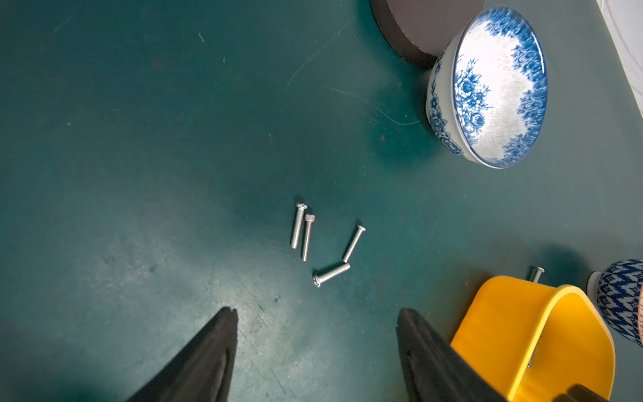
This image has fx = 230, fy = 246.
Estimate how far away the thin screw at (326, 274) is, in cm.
18.9
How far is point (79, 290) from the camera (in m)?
0.13
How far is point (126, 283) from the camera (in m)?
0.14
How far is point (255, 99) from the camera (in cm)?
16.5
